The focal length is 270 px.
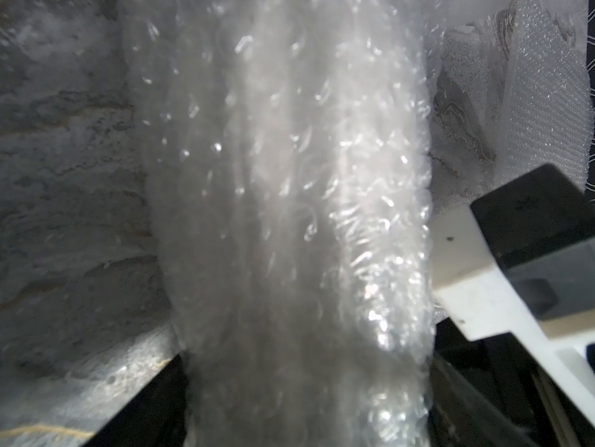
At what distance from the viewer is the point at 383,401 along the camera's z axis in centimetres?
7.4

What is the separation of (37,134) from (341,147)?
105 millimetres

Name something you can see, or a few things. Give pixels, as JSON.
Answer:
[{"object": "roll", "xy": [284, 238]}]

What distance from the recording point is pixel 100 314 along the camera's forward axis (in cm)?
10.9

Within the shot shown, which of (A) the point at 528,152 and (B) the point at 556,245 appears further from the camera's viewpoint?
(A) the point at 528,152

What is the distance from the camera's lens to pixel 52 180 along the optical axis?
0.098 m

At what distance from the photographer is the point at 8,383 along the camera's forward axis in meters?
0.098

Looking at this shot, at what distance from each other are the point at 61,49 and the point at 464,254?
150mm

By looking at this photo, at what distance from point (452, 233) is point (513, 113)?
0.287 meters

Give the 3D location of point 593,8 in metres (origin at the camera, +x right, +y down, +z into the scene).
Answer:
(0.519, -0.352, 0.433)

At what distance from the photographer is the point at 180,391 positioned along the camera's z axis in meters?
0.084

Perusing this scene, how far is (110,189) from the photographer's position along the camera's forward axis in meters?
0.106

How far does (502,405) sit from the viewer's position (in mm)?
120

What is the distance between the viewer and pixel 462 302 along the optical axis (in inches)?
3.31

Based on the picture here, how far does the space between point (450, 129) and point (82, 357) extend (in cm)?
26.7

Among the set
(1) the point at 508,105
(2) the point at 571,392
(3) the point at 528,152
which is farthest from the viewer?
(3) the point at 528,152

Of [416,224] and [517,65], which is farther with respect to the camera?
[517,65]

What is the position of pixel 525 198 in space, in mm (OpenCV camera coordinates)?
(71, -7, 80)
